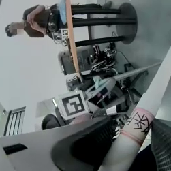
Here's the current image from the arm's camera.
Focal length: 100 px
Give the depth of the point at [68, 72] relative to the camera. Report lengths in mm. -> I'd say 2963 millimeters.
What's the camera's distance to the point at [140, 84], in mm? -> Roughly 1293 millimeters.
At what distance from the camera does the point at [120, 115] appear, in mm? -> I'd estimate 1134 millimeters.
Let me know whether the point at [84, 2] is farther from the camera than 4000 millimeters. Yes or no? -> no
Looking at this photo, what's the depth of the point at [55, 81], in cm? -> Approximately 394.3 centimeters.
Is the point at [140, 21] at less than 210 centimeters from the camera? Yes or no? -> yes
